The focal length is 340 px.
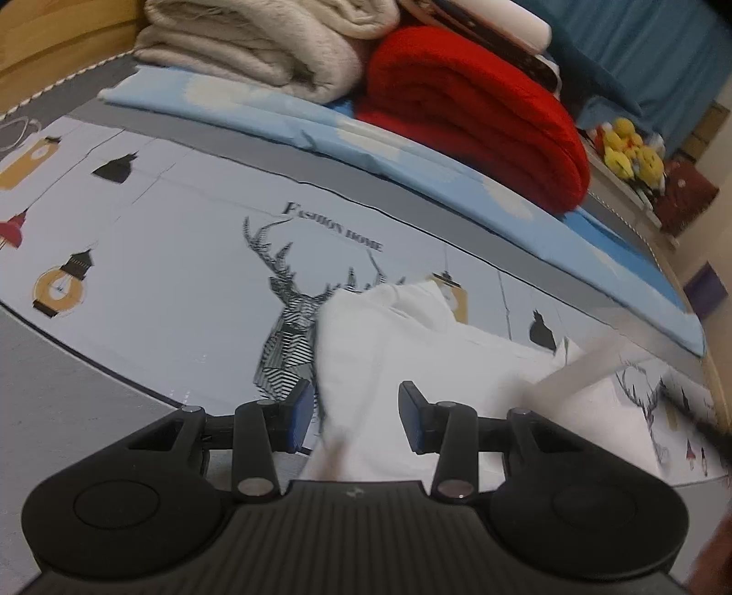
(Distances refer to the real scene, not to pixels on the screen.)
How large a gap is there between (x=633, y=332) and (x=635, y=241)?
0.777 m

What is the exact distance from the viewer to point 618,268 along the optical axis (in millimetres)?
702

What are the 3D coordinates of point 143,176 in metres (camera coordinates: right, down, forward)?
(-0.275, -0.166, 0.355)

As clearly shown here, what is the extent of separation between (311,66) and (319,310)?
502mm

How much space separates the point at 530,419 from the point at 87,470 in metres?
0.118

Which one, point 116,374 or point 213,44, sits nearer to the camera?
point 116,374

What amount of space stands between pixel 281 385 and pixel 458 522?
0.243m

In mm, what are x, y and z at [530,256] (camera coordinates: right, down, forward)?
(323, -92, 577)

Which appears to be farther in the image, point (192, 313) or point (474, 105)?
point (474, 105)

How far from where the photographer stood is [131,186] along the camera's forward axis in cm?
33.7

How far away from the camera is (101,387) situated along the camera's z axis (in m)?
0.212

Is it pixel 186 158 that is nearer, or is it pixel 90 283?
pixel 90 283

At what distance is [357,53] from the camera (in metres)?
0.569

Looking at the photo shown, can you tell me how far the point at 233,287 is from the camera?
1.032 feet

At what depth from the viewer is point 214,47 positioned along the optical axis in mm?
528

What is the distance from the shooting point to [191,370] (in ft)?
0.834

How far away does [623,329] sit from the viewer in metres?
0.579
